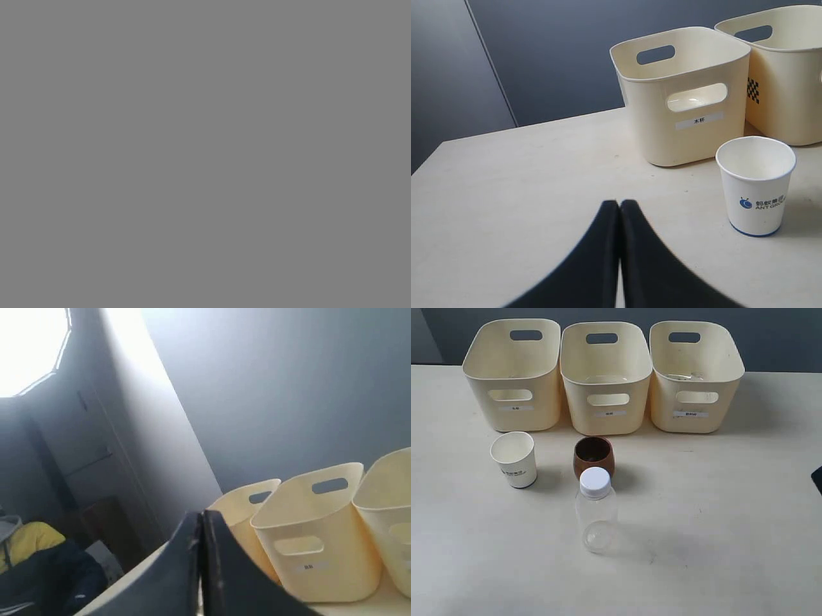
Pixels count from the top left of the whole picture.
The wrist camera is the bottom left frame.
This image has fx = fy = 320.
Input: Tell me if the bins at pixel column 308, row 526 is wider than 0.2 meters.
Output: No
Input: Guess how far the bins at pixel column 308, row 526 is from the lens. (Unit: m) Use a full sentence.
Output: Measured from the camera, the bins at pixel column 308, row 526 is 0.47 meters away.
